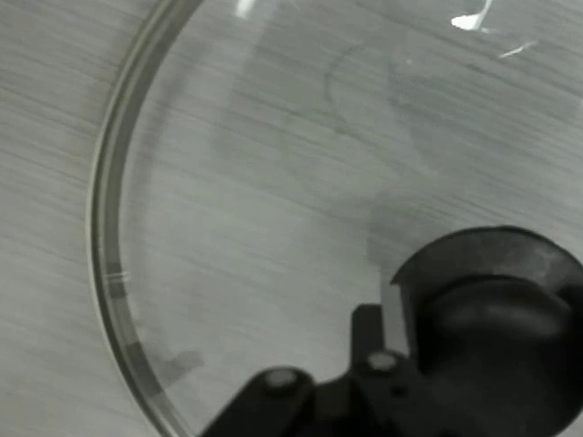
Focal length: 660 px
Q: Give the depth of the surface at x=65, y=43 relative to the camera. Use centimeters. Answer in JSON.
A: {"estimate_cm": 22.2}
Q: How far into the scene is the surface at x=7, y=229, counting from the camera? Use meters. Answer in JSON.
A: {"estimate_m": 0.252}
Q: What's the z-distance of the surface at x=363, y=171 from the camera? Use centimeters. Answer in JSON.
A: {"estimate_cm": 21.3}
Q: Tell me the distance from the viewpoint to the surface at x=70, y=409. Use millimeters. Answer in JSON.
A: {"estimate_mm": 276}
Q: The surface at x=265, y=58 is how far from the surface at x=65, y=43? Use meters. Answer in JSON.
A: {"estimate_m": 0.065}
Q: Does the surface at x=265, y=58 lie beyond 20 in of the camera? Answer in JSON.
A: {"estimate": false}
